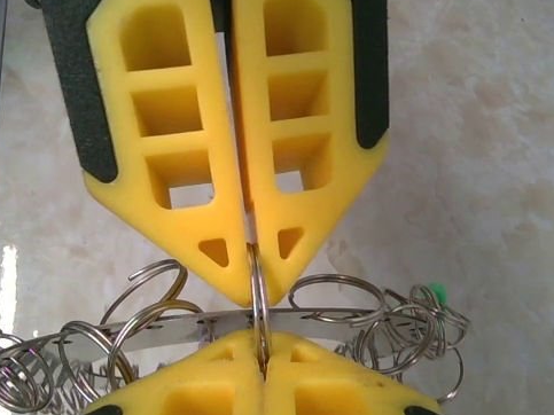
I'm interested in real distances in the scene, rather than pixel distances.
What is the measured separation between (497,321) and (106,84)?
15.42 inches

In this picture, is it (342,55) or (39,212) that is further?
(39,212)

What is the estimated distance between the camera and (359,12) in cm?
7.6

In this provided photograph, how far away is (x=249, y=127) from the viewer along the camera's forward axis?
0.078 meters

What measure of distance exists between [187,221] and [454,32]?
56.4cm

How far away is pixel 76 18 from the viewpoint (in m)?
0.069

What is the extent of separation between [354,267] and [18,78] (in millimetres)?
351

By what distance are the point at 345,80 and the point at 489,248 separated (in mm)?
384

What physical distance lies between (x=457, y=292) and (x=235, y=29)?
36.5cm

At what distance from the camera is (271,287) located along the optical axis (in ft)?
0.282

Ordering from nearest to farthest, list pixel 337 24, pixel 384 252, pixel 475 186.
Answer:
pixel 337 24
pixel 384 252
pixel 475 186

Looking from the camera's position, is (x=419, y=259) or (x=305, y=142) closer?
(x=305, y=142)

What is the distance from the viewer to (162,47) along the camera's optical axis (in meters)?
0.081

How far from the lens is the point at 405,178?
0.432m

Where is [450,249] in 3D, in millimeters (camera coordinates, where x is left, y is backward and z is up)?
(-153, -405, -37)

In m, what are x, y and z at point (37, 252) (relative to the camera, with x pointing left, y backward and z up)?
(0.183, -0.339, -0.035)

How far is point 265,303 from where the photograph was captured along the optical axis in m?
0.084

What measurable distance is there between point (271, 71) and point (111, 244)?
12.19 inches

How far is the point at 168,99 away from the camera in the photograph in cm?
7.7

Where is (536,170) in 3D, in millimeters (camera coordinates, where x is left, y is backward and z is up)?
(-265, -465, 38)

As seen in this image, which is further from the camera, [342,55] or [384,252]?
[384,252]

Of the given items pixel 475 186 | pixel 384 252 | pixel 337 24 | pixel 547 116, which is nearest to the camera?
pixel 337 24

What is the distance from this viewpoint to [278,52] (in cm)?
9.0
